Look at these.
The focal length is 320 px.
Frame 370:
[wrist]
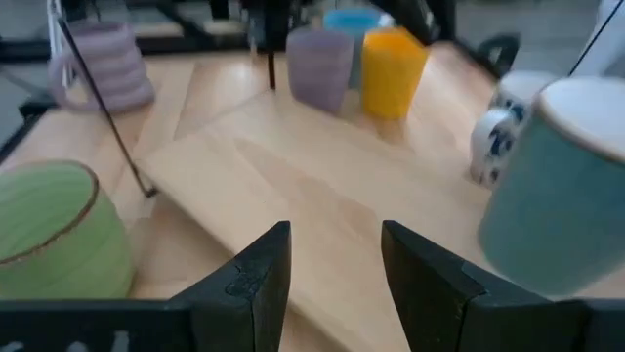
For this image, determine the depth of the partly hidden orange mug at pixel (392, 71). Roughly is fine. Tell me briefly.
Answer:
41 centimeters.
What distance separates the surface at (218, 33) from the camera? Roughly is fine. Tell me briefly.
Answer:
64 centimeters from the camera.
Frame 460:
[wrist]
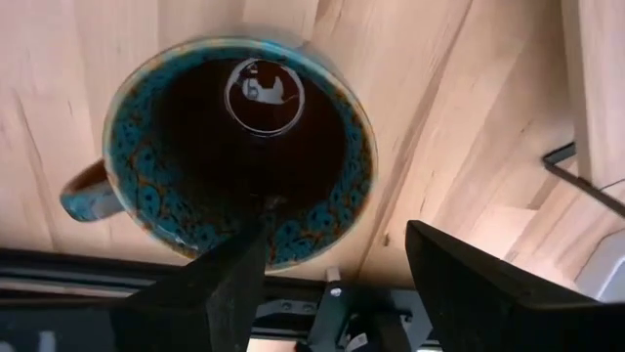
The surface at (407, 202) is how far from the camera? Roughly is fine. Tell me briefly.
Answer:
Roughly 27 centimeters from the viewpoint.
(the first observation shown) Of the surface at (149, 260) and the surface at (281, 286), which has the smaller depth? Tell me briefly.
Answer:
The surface at (281, 286).
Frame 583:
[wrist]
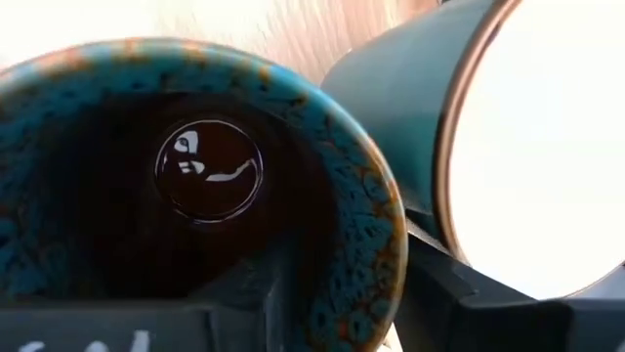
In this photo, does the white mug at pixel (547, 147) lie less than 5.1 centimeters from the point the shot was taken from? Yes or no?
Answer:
No.
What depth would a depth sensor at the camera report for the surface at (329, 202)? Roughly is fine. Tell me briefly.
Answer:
10 centimeters from the camera.
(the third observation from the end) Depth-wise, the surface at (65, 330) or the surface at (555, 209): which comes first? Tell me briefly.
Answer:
Closer: the surface at (65, 330)
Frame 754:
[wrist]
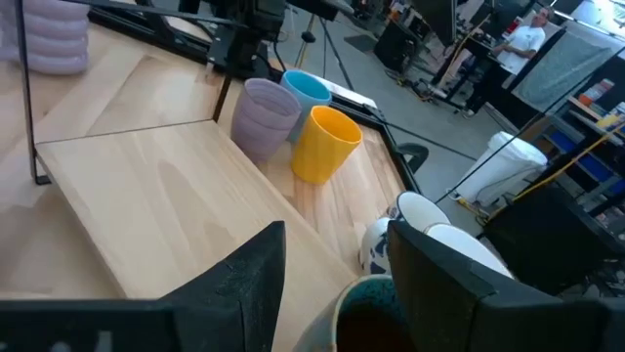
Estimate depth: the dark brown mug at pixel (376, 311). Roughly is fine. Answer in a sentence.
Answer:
The camera is 22 centimeters from the dark brown mug at pixel (376, 311).
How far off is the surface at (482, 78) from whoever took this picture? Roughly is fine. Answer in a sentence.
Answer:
The camera is 490 centimeters from the surface at (482, 78).
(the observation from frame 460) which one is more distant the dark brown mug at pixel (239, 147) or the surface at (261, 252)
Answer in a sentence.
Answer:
The dark brown mug at pixel (239, 147) is the more distant one.
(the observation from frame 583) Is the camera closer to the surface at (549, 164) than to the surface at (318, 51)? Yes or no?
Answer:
Yes.
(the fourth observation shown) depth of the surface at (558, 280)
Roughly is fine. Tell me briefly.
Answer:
200 centimeters.
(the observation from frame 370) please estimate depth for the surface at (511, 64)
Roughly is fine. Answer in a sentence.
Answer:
I'd say 63 centimeters.
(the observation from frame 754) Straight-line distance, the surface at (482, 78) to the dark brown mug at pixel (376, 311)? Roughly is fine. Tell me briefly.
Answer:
563 centimeters or so.
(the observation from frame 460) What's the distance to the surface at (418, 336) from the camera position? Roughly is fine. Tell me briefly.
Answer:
Roughly 32 centimeters from the viewpoint.
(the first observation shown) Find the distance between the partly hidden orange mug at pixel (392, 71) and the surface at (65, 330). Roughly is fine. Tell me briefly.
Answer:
Close to 43 centimeters.
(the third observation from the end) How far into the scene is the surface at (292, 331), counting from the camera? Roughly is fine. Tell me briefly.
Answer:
32 centimeters.
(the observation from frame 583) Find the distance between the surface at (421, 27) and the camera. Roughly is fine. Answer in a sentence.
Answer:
The camera is 11 centimeters from the surface at (421, 27).
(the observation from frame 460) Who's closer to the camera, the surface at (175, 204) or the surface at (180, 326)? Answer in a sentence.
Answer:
The surface at (180, 326) is nearer the lens.
